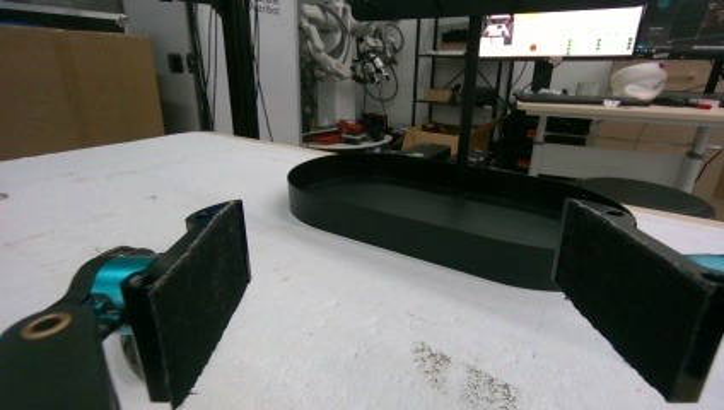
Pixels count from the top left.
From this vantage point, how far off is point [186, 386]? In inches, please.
2.6 inches.
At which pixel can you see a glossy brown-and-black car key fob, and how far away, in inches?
I can't answer that: there isn't a glossy brown-and-black car key fob in the photo.
